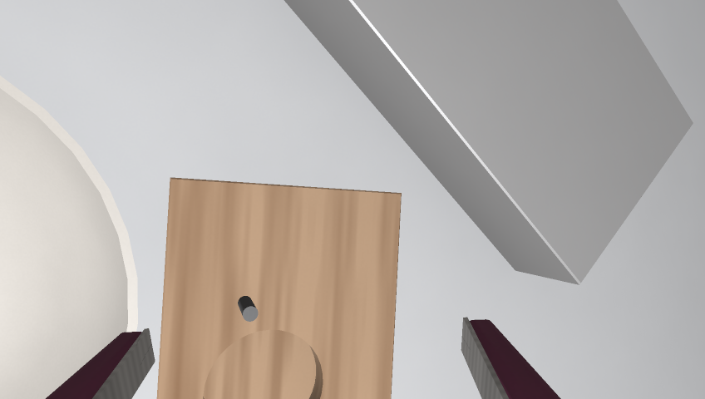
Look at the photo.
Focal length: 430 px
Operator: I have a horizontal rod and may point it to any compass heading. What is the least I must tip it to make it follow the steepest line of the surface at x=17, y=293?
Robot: 3 degrees
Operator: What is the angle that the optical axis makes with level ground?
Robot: 70 degrees
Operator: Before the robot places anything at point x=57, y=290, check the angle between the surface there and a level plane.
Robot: 30 degrees
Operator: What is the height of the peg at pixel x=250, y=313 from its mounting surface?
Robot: 0.015 m
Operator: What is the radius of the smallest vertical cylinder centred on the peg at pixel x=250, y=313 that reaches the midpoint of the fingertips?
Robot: 0.011 m
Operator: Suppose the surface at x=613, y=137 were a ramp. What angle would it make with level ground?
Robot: 0 degrees
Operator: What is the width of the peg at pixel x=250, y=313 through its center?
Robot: 0.004 m
